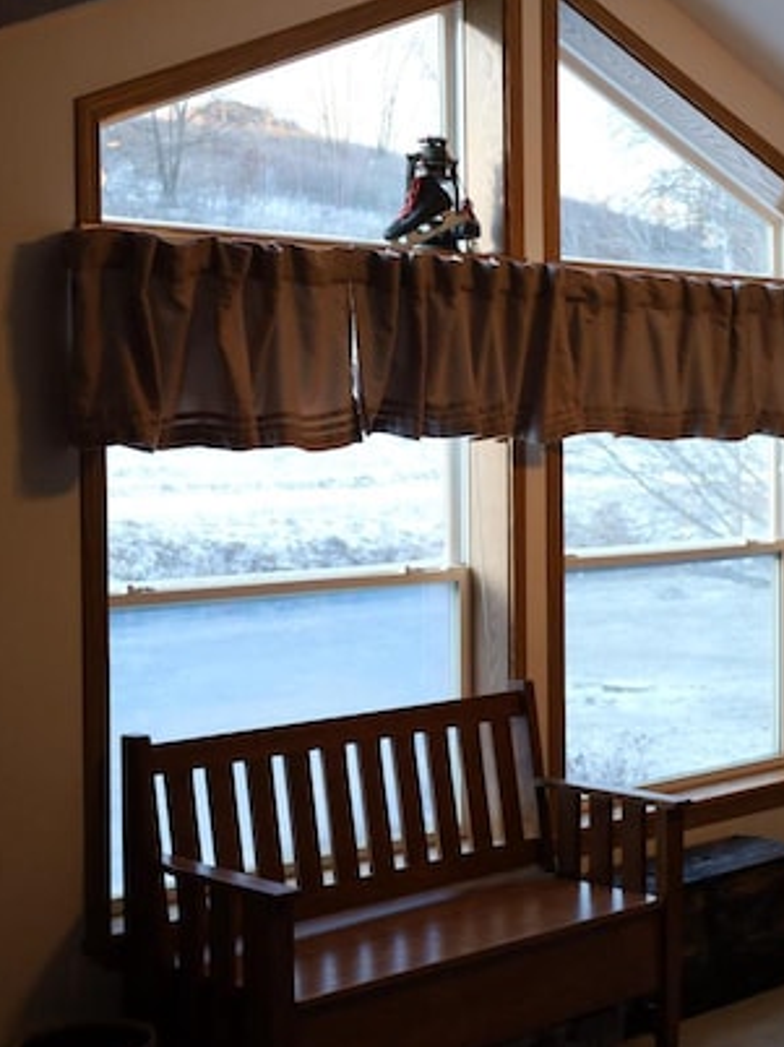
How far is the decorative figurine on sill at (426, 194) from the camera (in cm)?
398.2
